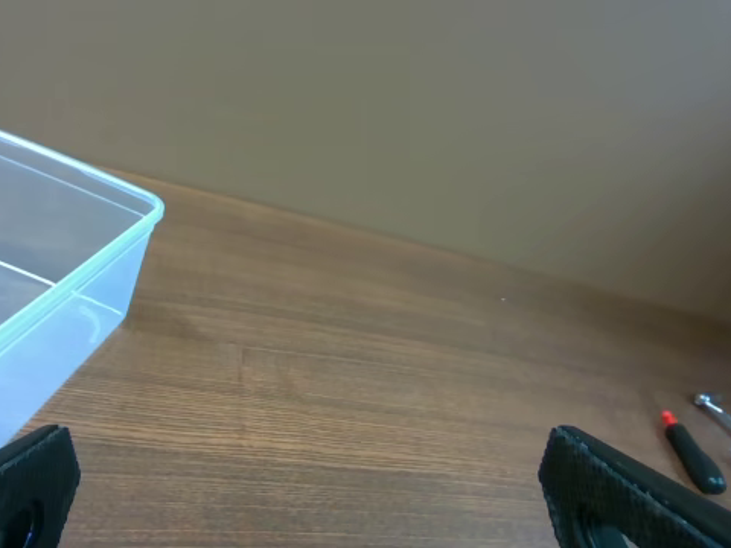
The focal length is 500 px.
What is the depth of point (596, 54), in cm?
57.9
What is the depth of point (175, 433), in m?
0.300
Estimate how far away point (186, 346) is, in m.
0.365
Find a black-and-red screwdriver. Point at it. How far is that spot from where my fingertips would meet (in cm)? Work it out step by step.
Where the fingertips would meet: pixel (307, 451), depth ≈ 9.5 cm
Black-and-red screwdriver: pixel (693, 451), depth ≈ 45.5 cm
Ahead = object depth − fingertip depth = 45.5 − 9.5 = 36.0 cm
Right of the fingertips ≈ 35.6 cm
Down from the fingertips ≈ 12.9 cm
Total distance = √(ahead² + right² + down²) = √(36.0² + 35.6² + 12.9²) = 52.2 cm
